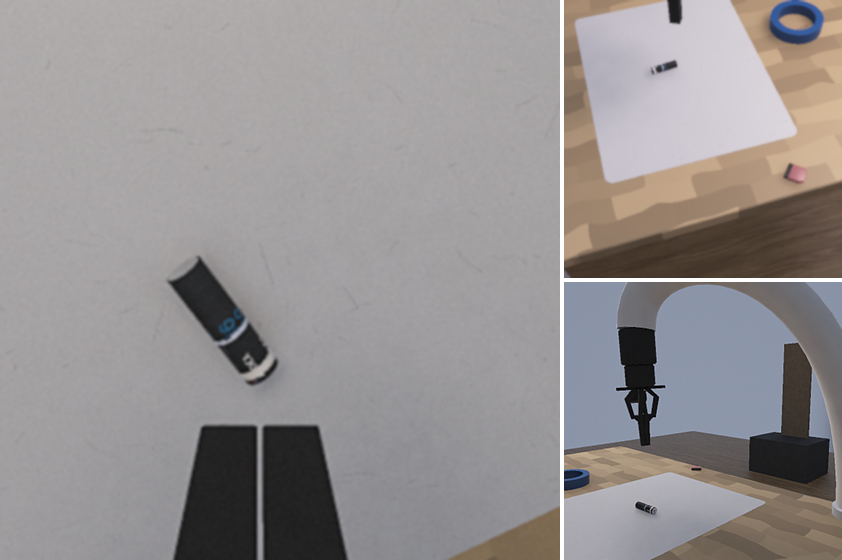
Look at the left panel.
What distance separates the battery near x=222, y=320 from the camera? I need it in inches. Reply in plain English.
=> In this image, the depth of the battery near x=222, y=320 is roughly 8.7 inches.
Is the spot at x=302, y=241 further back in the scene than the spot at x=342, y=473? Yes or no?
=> No
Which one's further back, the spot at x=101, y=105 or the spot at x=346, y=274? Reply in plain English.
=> In this photo, of the spot at x=101, y=105 and the spot at x=346, y=274, the more distant one is the spot at x=346, y=274.
